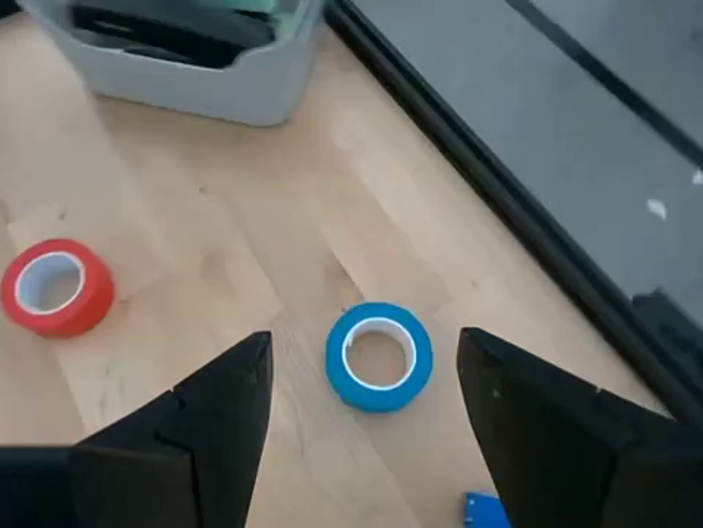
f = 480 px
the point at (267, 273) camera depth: 32 cm
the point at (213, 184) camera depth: 34 cm
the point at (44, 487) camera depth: 3 cm
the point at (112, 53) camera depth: 32 cm
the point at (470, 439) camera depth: 28 cm
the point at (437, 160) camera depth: 36 cm
